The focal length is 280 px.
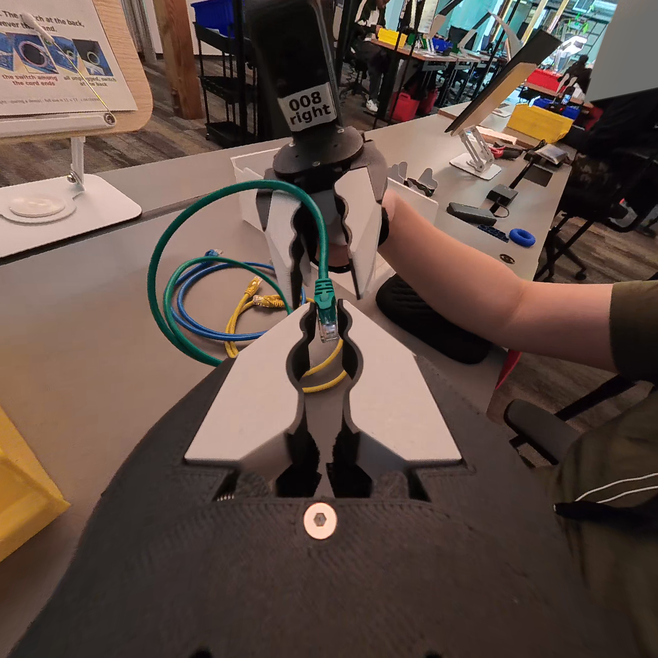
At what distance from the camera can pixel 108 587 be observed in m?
0.043

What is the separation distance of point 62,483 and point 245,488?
0.275 m

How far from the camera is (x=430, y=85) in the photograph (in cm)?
419.8

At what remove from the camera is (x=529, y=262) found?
24.53 inches

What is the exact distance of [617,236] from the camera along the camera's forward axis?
277.2cm

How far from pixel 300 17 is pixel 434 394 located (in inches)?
8.47

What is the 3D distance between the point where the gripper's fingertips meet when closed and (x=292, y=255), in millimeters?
45

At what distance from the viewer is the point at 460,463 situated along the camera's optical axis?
6.3 cm

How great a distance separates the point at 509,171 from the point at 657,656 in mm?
1386

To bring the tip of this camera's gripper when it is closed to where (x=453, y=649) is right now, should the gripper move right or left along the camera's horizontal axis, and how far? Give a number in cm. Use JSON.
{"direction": "right", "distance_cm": 1.7}

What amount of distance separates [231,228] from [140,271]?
0.169 m

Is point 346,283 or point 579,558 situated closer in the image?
point 579,558

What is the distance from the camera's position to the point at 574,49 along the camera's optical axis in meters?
3.651

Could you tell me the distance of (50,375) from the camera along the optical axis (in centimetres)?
27.4

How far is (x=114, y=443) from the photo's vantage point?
0.249 m

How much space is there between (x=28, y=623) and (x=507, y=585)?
299 millimetres

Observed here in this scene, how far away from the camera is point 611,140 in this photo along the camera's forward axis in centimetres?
143.5

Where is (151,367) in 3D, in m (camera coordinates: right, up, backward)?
(-0.193, -0.042, -0.300)

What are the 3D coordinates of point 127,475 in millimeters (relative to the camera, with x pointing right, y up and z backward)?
(-45, -33, -62)

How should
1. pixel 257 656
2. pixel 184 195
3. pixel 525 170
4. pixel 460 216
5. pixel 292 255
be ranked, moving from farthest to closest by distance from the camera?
1. pixel 525 170
2. pixel 460 216
3. pixel 184 195
4. pixel 292 255
5. pixel 257 656

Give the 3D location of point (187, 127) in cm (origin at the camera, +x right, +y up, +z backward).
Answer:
(-126.1, 180.1, -246.9)

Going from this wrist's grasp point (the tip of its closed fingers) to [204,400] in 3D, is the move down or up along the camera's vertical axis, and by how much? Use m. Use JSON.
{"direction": "down", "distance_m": 0.035}

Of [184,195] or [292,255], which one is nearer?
[292,255]

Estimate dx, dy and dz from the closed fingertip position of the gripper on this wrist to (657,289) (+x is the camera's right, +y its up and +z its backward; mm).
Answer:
(352, 28, -143)

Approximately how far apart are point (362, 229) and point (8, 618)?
0.333m

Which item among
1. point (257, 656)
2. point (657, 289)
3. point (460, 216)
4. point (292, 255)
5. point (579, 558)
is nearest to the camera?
point (257, 656)

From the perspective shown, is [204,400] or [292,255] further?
[292,255]
